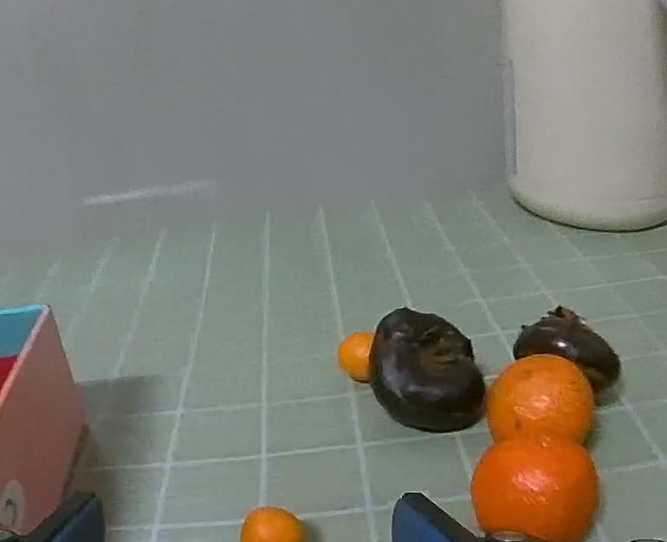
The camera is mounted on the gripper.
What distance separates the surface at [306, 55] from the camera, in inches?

18.3 in.

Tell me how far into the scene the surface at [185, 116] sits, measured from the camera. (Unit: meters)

0.479 m.

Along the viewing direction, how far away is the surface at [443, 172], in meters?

0.502 m.

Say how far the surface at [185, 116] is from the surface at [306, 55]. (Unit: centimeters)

10.3 cm.

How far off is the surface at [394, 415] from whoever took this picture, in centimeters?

23.9 cm.

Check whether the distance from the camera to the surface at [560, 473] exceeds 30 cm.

Nope.

